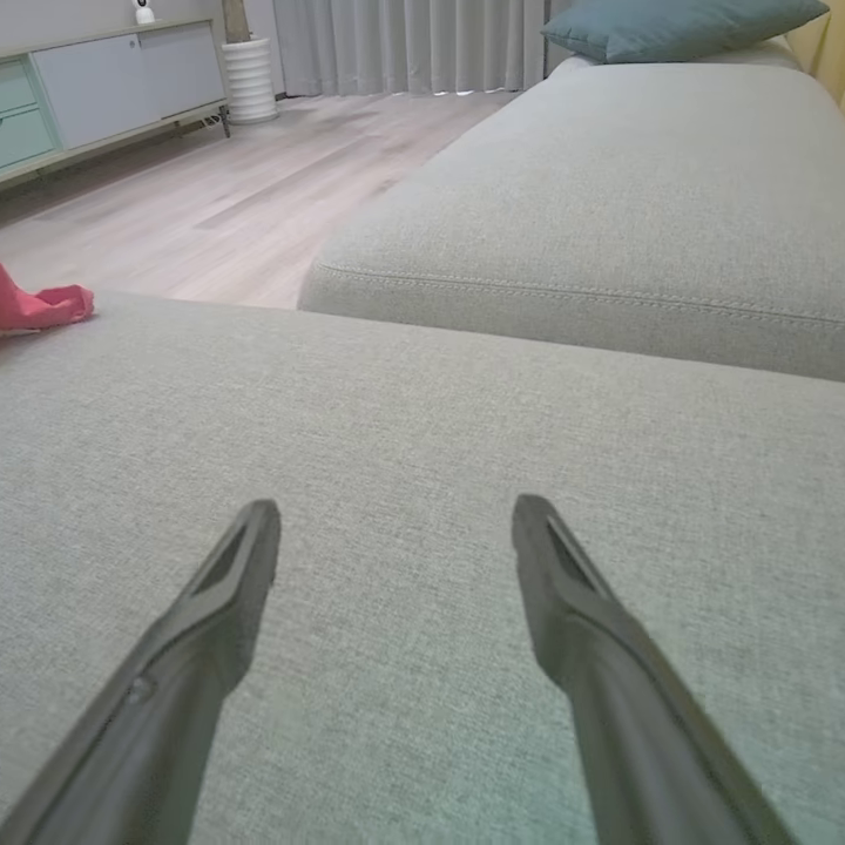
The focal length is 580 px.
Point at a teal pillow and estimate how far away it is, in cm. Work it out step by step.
Position in the image: (613, 31)
Edge pixels: (542, 31), (788, 31)
Size in pixels = 788 - 542 = 246 px
Actual size ~ 55.1 cm
Depth = focal length * actual size / size in pixels = 580 * 55.1 / 246 = 129.9 cm
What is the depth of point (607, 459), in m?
0.227
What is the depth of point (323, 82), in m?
3.539
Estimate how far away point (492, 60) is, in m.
3.081
